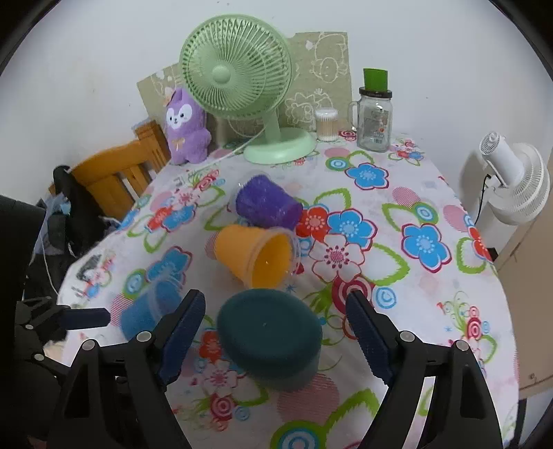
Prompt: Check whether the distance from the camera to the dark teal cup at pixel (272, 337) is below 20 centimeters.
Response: Yes

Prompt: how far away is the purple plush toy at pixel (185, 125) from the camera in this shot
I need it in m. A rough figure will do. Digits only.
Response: 0.45

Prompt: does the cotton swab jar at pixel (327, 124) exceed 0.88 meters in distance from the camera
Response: No

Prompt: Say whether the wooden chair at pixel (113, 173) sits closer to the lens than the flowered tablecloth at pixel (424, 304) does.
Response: No

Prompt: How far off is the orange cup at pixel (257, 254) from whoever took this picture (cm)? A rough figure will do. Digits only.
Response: 20

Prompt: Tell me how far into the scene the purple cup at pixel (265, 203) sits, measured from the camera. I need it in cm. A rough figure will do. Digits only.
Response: 27

